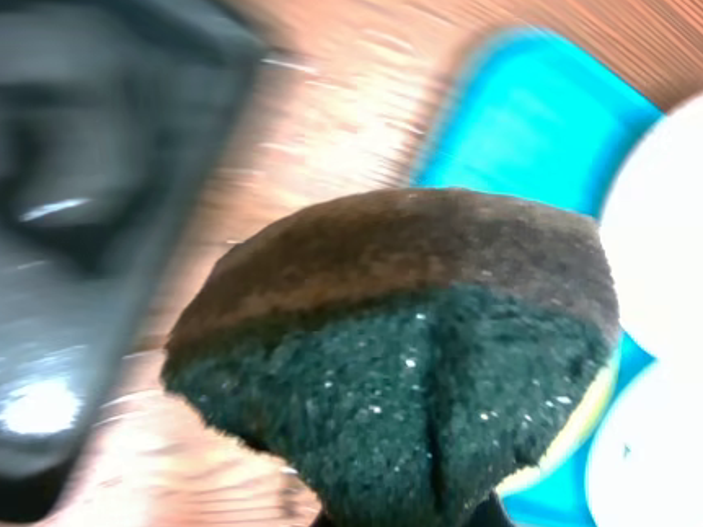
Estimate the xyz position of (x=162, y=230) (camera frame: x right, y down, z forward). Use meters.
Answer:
(-0.096, -0.017, 0.283)

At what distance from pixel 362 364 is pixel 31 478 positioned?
307 millimetres

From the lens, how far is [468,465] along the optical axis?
0.197ft

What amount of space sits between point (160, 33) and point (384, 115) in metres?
0.117

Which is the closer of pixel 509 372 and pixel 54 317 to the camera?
pixel 509 372

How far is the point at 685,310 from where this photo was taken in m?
0.375

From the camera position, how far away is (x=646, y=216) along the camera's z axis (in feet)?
1.116

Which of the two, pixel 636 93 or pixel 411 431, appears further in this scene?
pixel 636 93

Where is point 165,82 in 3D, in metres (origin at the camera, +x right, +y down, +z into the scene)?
(-0.088, -0.087, 0.264)

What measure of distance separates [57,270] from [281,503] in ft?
0.649

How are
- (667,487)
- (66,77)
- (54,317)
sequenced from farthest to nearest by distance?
1. (667,487)
2. (54,317)
3. (66,77)

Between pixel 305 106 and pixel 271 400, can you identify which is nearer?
pixel 271 400

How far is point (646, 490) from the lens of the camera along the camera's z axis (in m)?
0.431

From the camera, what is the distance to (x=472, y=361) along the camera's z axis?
6.1 cm

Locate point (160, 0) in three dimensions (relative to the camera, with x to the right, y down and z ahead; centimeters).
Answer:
(-8.7, -12.1, 25.3)

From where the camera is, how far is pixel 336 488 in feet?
0.205

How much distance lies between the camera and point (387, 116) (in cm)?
29.8

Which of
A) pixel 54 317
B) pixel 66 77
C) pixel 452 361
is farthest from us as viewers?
pixel 54 317

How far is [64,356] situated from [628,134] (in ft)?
1.177

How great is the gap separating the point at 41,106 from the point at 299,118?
117 millimetres

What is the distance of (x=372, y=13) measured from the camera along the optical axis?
0.281 metres

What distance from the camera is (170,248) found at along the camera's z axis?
0.290 meters
